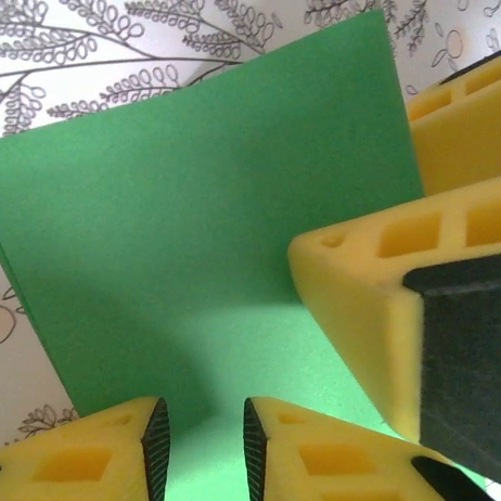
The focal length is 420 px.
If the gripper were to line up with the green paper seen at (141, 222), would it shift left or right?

left

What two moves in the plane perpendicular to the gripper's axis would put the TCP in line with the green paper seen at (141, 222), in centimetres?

1.3 left, 4.1 up

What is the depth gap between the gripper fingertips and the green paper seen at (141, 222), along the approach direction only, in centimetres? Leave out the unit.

1.1

